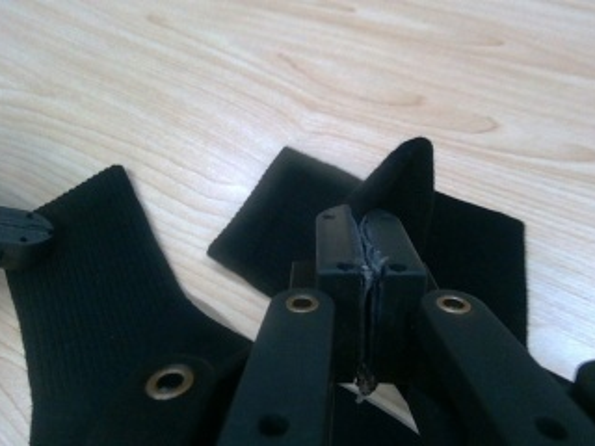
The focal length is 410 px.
Estimate depth: the long sock at (105, 288). Report lengths in centimeters.
Answer: 19.6 cm
Estimate the distance between the camera and the spot at pixel (218, 136). Report lengths in centimeters.
Answer: 23.6 cm
Which of the two, the spot at pixel (95, 71) or the spot at pixel (361, 73), is further from the camera?
Answer: The spot at pixel (95, 71)
Does the camera see the spot at pixel (205, 327) at a greater distance than the spot at pixel (452, 119)? Reply YES or NO.
Answer: NO
how far is it the spot at pixel (361, 73) to the spot at pixel (452, 119)
Report lengths in centimeters.
Answer: 6.3 cm
Is the spot at pixel (439, 277) nearer than 30 cm to the camera or not? Reply YES or NO.
Answer: YES
What's the camera depth reading for the spot at pixel (4, 229) (centimeters)?
Answer: 19.0 cm
